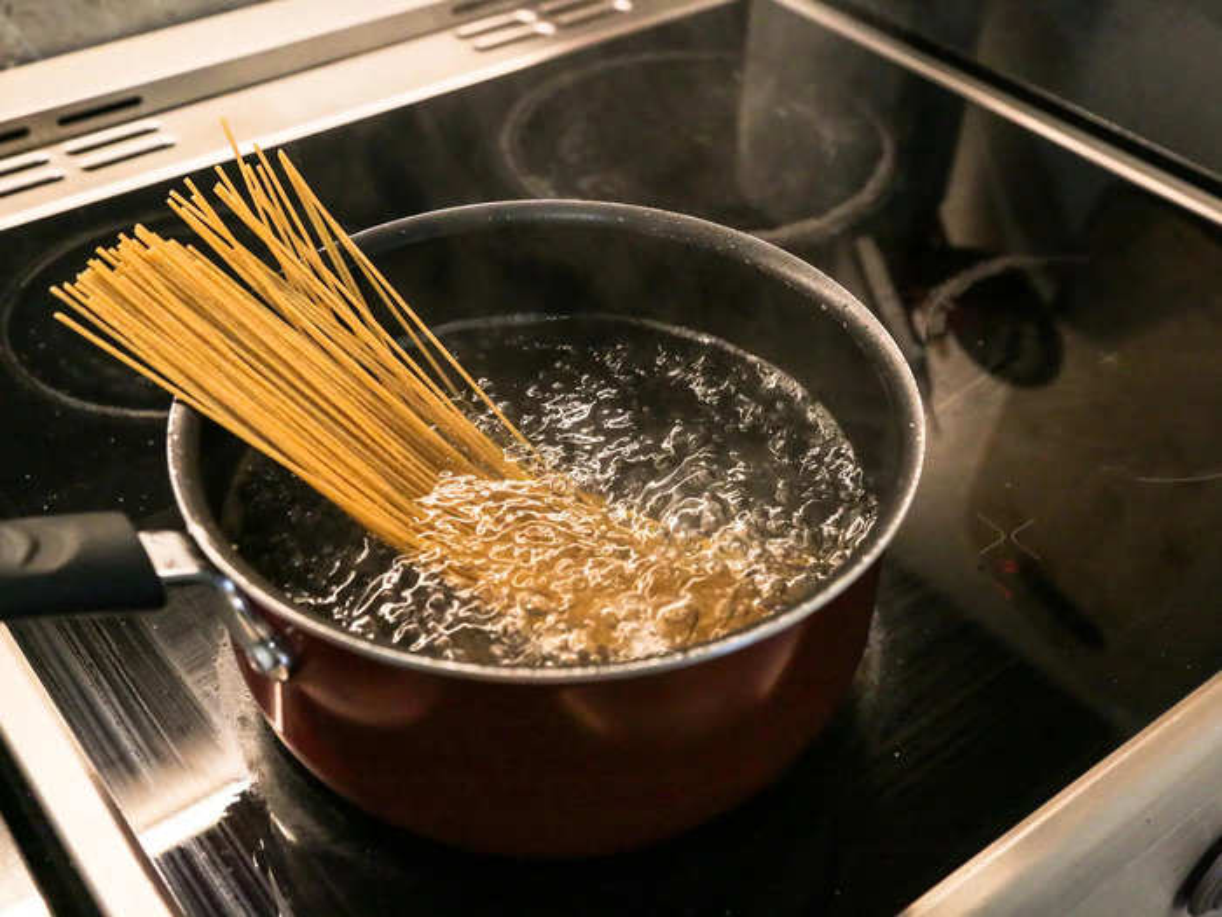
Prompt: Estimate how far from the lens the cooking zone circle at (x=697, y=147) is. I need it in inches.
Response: 30.3 inches

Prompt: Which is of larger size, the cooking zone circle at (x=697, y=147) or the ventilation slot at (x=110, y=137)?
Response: the cooking zone circle

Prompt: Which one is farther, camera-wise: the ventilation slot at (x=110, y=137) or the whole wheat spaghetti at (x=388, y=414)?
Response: the ventilation slot

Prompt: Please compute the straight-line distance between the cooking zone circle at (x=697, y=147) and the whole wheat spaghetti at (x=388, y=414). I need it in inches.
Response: 11.0 inches

